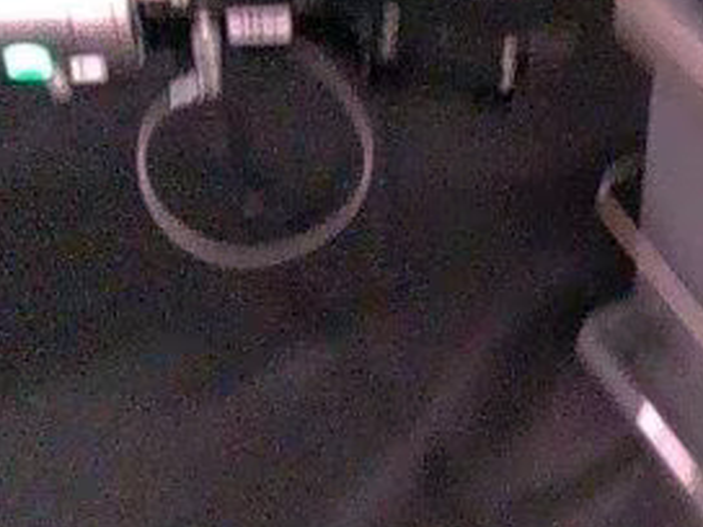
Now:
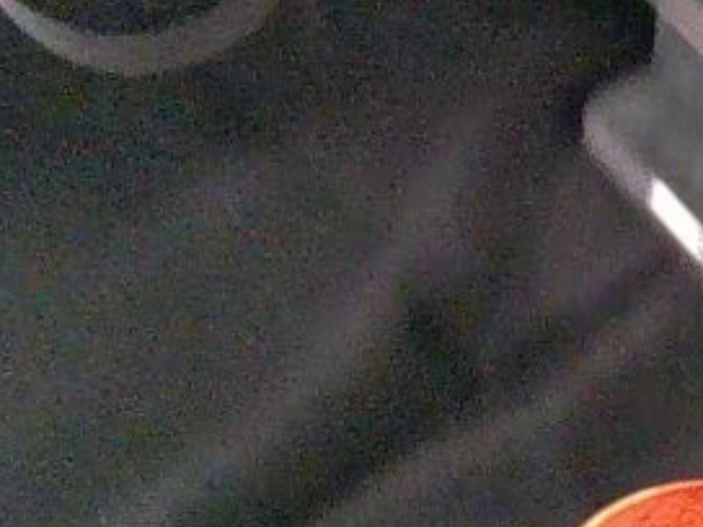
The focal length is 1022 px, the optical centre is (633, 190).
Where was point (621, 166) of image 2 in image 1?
[604, 370]
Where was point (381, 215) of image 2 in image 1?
[416, 398]
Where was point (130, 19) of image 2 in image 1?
[246, 231]
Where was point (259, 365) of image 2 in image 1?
[311, 508]
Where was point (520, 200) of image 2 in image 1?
[525, 394]
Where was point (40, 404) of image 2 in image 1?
[143, 524]
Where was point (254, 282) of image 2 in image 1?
[314, 443]
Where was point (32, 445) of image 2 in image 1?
out of view
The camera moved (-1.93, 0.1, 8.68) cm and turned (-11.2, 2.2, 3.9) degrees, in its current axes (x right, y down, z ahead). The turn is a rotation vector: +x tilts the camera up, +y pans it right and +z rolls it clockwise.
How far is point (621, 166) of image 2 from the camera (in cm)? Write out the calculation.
In image 1: (604, 370)
Lens distortion: small
Corrected for the turn = (604, 370) rotated by (11.2, -2.2, -3.9) degrees = (571, 172)
Parallax in x = 571 - 621 = -50 px
Pixels from centre = 571 - 633 = -62 px
Depth = (focal length * move right - pixels from centre * move ahead) / parallax = (1022 * (-1.93) - (-62) * 8.68) / (-50) = (-1972.46 - (-538.16)) / (-50) = -1434.3 / (-50) = 28.7 cm
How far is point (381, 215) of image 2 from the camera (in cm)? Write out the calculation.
In image 1: (416, 398)
Lens distortion: small
Corrected for the turn = (416, 398) rotated by (11.2, -2.2, -3.9) degrees = (387, 212)
Parallax in x = 387 - 381 = 6 px, too small to triangulate
Depth by eye ~ 28.5 cm
